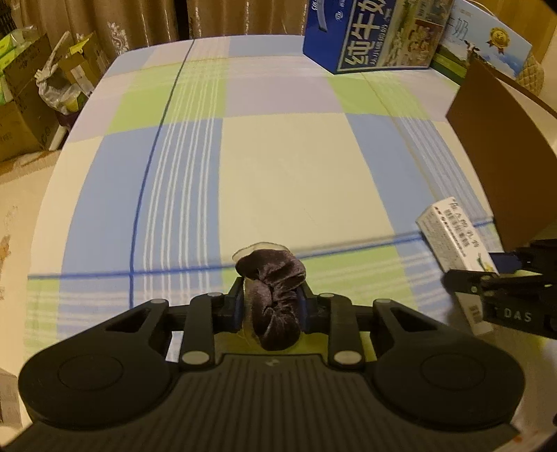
[request] From this photo, how wide is the dark velvet scrunchie at 275,296?
[reply] about 2.9 cm
[request] The blue milk carton at 369,38 or the dark velvet scrunchie at 275,296: which one is nearer the camera?
[reply] the dark velvet scrunchie
[request] Tell me how far into the scene the bench at 279,156 sits, measured from the camera.
[reply] about 24.5 cm
